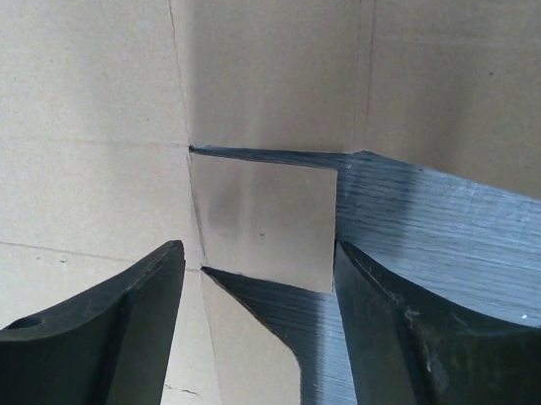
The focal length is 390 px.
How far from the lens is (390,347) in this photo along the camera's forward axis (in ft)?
0.27

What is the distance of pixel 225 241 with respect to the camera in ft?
0.55

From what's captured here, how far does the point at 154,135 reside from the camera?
15.1cm

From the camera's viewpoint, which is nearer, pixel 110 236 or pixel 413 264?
pixel 413 264

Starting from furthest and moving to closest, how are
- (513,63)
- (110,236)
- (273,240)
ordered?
(110,236) > (273,240) > (513,63)

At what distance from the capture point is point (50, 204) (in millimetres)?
184

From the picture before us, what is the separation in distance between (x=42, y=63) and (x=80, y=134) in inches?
1.19

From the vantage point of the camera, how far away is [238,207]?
6.20 inches

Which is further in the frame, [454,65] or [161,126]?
[161,126]

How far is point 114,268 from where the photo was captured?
0.19 meters

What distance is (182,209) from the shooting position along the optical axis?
0.543 feet

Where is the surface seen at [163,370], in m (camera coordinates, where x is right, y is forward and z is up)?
(-0.033, 0.118, -0.052)

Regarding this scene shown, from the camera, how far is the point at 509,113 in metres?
0.12

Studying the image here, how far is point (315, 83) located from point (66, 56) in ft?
0.31

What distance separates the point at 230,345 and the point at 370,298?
0.12 metres

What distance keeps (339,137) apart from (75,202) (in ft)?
0.41

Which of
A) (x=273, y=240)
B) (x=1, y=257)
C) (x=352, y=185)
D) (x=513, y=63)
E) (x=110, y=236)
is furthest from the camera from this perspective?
(x=1, y=257)

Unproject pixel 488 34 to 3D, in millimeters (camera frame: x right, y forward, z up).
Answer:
(61, 108, 47)

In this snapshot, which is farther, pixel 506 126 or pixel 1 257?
pixel 1 257

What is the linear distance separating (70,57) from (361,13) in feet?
0.35

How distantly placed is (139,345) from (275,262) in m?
0.08

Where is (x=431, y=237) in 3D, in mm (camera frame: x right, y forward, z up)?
(59, 143, -13)

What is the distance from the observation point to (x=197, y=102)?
0.14m
